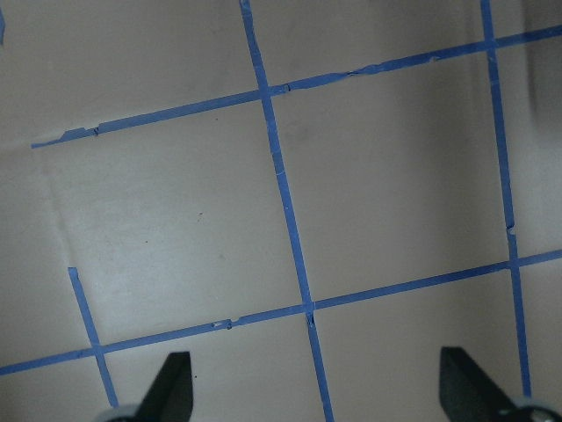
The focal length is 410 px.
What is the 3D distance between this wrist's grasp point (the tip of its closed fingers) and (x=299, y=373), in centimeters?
34.4

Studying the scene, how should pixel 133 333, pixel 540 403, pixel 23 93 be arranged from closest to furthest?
1. pixel 23 93
2. pixel 133 333
3. pixel 540 403

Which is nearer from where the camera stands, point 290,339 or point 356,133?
point 356,133

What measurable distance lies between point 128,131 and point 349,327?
1.063 ft

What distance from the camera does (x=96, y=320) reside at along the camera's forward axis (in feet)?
1.506

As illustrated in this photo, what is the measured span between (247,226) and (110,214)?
147 millimetres

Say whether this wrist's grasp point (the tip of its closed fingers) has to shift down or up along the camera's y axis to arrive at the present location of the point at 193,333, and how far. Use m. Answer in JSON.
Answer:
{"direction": "down", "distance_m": 0.082}

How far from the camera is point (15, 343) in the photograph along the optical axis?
46.1cm

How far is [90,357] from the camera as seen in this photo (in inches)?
18.37

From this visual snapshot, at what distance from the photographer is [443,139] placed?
0.435m

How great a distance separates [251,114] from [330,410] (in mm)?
355

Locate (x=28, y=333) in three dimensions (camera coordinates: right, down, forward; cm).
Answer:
(-28.7, 13.8, 46.0)

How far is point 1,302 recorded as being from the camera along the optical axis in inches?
17.81

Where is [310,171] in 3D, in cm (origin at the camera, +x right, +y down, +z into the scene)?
(2.9, -4.2, 43.7)

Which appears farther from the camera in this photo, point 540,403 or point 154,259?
point 540,403

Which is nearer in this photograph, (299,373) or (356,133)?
(356,133)

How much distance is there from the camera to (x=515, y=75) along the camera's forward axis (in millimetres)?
425

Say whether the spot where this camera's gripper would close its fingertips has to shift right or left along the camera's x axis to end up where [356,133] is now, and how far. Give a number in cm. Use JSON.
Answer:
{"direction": "right", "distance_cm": 6.5}

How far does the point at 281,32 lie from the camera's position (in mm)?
411

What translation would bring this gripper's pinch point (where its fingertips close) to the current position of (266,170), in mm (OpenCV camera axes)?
(-29, -101, 275)

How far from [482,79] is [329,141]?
0.171m

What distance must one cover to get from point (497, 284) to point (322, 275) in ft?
0.658

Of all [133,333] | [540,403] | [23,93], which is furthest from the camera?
[540,403]

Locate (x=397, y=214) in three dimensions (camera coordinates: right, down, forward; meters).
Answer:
(0.125, 0.003, 0.448)

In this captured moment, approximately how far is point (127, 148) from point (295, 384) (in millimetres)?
327

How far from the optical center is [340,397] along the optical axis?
485 millimetres

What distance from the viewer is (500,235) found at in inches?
17.92
